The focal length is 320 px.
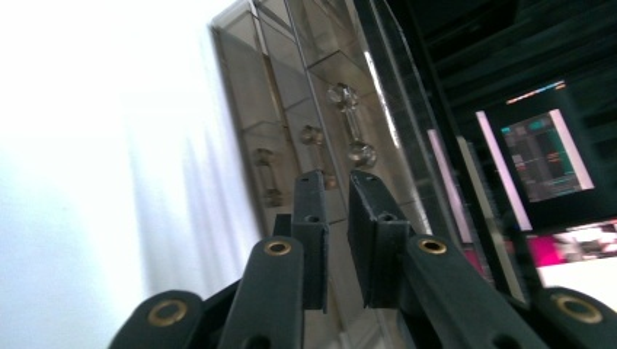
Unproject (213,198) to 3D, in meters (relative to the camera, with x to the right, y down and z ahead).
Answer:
(-0.051, 0.013, 0.173)

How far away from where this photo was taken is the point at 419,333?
0.067 meters

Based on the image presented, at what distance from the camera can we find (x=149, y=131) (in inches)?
5.95

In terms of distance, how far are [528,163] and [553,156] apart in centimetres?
8.9

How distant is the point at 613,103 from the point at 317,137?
5.525 feet

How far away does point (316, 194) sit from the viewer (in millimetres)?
94

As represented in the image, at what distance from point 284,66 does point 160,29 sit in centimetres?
7.2

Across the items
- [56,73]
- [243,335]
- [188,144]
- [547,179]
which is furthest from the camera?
[547,179]

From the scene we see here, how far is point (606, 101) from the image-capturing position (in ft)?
4.232

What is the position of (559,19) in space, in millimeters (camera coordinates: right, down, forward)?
(1125, -695, 1397)

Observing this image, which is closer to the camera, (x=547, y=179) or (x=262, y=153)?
(x=262, y=153)

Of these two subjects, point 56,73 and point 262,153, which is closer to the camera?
point 56,73

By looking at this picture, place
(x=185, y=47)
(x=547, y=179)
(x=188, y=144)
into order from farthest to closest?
(x=547, y=179), (x=185, y=47), (x=188, y=144)

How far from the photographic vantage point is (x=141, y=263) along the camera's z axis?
13.0 cm

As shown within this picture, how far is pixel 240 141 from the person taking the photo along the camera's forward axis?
0.205 meters

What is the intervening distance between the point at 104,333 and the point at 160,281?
0.027 meters

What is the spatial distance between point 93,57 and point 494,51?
174.4 centimetres

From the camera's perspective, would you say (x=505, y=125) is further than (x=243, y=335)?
Yes

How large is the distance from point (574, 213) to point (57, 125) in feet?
5.236

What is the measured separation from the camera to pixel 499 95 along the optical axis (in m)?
1.426

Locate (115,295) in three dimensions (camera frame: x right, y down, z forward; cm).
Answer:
(-7.2, 4.5, 11.8)

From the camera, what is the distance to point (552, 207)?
49.36 inches

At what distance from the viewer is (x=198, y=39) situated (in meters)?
0.201
